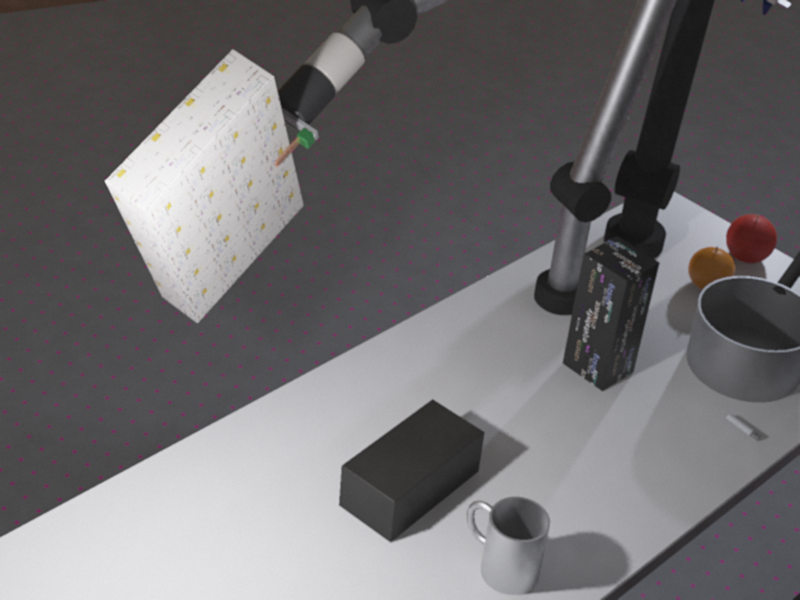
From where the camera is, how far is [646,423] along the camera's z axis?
187.4 centimetres

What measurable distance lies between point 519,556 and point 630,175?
744 mm

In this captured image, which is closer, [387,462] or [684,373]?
[387,462]

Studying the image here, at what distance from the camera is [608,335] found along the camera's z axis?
1865mm

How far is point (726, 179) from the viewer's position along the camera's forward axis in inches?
153.49

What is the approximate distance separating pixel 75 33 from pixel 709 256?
9.051 feet

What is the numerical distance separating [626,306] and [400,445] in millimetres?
371

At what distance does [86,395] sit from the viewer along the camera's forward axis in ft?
9.85

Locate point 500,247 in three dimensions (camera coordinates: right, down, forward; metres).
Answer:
(0.260, -0.136, 3.555)

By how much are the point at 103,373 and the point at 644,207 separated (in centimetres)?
143.1

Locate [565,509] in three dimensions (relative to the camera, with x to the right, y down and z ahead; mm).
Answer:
(209, 265, 1736)

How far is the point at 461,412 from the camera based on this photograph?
1.86 meters

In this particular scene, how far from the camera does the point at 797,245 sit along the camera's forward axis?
144.28 inches

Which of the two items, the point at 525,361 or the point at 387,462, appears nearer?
the point at 387,462

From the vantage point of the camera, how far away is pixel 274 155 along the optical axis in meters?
1.63

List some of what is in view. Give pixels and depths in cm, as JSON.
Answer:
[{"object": "mug", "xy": [507, 554], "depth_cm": 158.0}]

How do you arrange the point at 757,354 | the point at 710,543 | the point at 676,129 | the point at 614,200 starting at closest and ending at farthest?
the point at 757,354 < the point at 676,129 < the point at 710,543 < the point at 614,200

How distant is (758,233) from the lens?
2.14 meters
